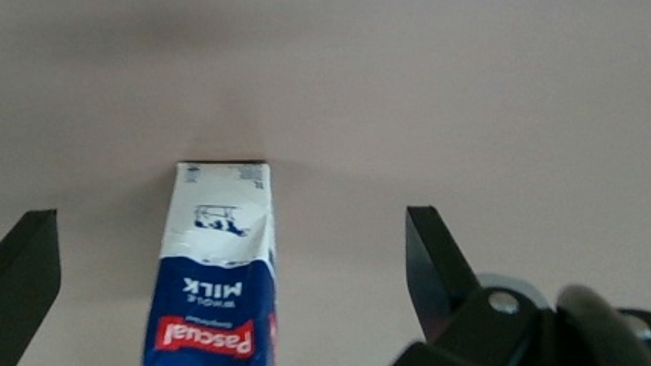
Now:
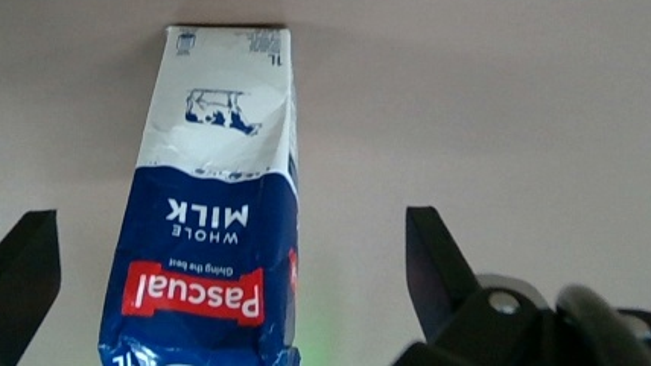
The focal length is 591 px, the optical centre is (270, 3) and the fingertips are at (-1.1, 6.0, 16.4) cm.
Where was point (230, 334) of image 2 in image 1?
[230, 362]
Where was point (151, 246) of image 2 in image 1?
[174, 307]
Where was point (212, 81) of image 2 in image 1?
[213, 199]
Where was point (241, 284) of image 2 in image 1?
[237, 332]
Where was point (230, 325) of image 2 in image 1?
[229, 358]
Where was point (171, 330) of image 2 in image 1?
[190, 359]
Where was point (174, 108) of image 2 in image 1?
[186, 218]
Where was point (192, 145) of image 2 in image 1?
[200, 242]
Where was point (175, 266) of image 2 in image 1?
[191, 320]
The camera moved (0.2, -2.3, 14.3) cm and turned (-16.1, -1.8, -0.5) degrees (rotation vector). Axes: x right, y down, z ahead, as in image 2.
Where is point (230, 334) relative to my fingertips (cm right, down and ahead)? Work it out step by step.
Same point in image 1: (230, 362)
Lens distortion: small
Corrected for the turn = (230, 362) rotated by (16.1, 1.8, 0.5) degrees = (250, 163)
Disparity in y = 163 − 334 = -171 px
Pixels from centre = 163 − 3 = 160 px
Depth = (focal length × move down − pixels from centre × move ahead) ÷ disparity = (591 × (-2.3) − 160 × 14.3) ÷ (-171) = (-1359.3 − 2288) ÷ (-171) = -3647.3 ÷ (-171) = 21.3 cm
Right of the camera ≈ -1.5 cm
Down from the camera ≈ 12.1 cm
From the fingertips = (right, down, depth) − fingertips = (-1.5, 12.1, 21.3) − (-1.1, 6.0, 16.4) = (-0.4, 6.1, 4.9) cm
Is that point where the fingertips would close? no
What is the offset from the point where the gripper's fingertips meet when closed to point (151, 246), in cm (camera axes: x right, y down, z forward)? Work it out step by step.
Same point in image 1: (174, 307)
Lens distortion: small
Corrected for the turn = (174, 307) rotated by (16.1, 1.8, 0.5) degrees = (199, 118)
Disparity in y = 118 − 246 = -128 px
Pixels from centre = 118 − 3 = 115 px
Depth = (focal length × move down − pixels from centre × move ahead) ÷ disparity = (591 × (-2.3) − 115 × 14.3) ÷ (-128) = (-1359.3 − 1644.5) ÷ (-128) = -3003.8 ÷ (-128) = 23.5 cm
Right of the camera = (x − centre x) × depth ÷ focal length = (151 − 270) × 23.5 ÷ 591 = -4.7 cm
Down from the camera = (y − centre y) × depth ÷ focal length = (246 − 3) × 23.5 ÷ 591 = 9.7 cm
From the fingertips = (right, down, depth) − fingertips = (-4.7, 9.7, 23.5) − (-1.1, 6.0, 16.4) = (-3.6, 3.7, 7.1) cm
Is that point where the fingertips would close? no
